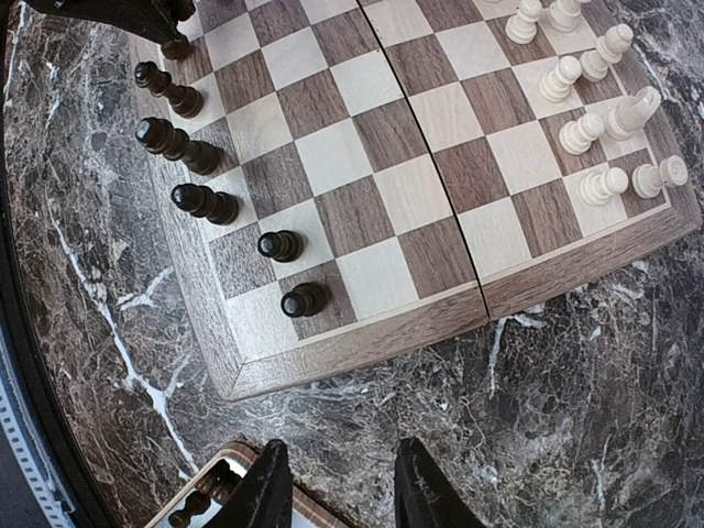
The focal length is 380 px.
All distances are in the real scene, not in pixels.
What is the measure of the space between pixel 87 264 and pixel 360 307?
7.86 inches

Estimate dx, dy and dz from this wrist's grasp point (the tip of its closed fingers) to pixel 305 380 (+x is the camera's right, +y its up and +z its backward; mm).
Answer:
(-18, -4, -83)

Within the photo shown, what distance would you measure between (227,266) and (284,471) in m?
0.118

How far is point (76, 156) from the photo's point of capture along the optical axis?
0.756ft

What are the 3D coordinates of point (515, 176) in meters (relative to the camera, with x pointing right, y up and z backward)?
(0.081, 0.041, -0.160)

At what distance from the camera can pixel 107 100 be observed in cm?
22.6

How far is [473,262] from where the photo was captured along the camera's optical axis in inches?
6.43

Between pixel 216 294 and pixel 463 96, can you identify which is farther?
pixel 216 294

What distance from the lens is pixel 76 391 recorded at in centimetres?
23.3

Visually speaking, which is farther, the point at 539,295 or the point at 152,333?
the point at 152,333

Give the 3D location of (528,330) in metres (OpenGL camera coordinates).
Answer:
(0.100, -0.035, -0.184)

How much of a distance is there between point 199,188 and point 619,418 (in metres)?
0.262

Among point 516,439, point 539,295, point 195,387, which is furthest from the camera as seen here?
point 195,387

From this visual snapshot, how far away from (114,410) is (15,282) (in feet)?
0.497

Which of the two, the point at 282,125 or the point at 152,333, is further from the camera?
the point at 152,333

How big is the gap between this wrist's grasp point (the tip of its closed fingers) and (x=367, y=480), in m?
0.130

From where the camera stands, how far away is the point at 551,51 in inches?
6.10

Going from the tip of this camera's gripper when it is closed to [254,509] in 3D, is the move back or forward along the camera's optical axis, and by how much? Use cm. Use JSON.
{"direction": "back", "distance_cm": 3.2}

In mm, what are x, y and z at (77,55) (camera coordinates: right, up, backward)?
(-226, 179, -233)

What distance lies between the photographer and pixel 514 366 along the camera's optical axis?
0.607ft

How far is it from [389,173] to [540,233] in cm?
7.6

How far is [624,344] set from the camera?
0.173 m

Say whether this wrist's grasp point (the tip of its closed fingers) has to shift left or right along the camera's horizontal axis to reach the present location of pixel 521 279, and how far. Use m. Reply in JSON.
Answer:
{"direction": "right", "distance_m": 0.082}

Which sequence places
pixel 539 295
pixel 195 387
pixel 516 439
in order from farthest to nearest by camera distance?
pixel 195 387
pixel 516 439
pixel 539 295

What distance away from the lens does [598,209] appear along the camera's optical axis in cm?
15.3

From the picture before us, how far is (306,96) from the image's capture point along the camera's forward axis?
17.5 centimetres

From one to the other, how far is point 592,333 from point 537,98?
0.130 meters
